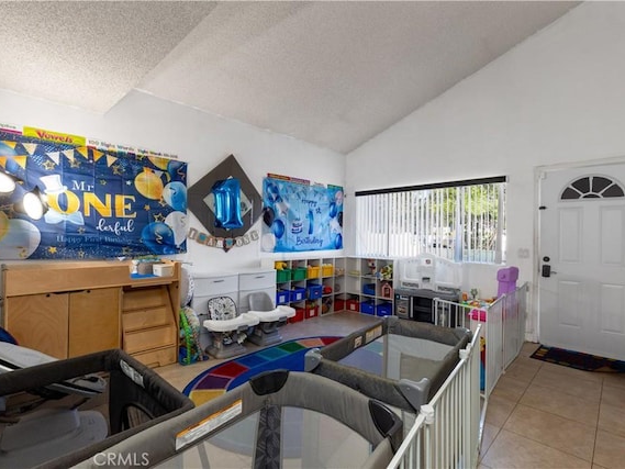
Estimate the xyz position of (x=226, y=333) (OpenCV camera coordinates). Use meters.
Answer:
(-0.95, 1.10, 3.53)

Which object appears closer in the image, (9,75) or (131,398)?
(131,398)

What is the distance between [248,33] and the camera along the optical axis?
2.96 m

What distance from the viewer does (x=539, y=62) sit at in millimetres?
3778

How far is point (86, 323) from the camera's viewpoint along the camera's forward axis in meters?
2.78

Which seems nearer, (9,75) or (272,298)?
(9,75)

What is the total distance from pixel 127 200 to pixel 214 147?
1.24 m

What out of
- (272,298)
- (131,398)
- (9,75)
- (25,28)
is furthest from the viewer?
(272,298)

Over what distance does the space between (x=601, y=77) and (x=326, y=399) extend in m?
4.50

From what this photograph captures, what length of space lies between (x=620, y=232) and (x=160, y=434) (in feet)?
14.7

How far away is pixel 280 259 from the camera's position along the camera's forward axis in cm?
479

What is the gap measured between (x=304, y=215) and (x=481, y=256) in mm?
2677

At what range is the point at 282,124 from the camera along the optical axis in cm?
457

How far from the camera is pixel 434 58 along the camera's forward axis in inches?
152

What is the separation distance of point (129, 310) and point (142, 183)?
1.36 m

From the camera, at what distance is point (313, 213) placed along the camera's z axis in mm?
5263

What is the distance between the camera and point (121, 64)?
7.99 ft

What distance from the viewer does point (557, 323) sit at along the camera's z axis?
3648 mm

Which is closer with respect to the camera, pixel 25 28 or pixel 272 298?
pixel 25 28

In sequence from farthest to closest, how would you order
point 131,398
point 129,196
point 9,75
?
1. point 129,196
2. point 9,75
3. point 131,398

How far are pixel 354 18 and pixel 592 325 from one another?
419 cm

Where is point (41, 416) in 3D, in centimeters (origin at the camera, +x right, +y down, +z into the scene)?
(-164, 110, 195)

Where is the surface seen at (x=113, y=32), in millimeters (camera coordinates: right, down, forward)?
(-1299, -1324, 2094)
